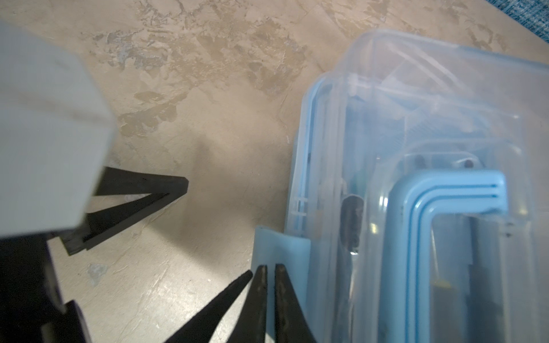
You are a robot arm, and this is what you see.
Estimate the distance between the camera and the spot at pixel 486,15.
About 27cm.

Estimate the distance between the camera and the spot at pixel 256,99.
About 22cm.

Estimate the distance between the camera and the spot at pixel 172,309.
About 17cm.

Estimate the distance between the camera and the spot at pixel 209,252.
About 18cm.

Estimate the distance between the camera and the spot at pixel 157,286.
About 18cm.

Estimate the distance between the camera and the spot at pixel 413,20.
About 26cm.

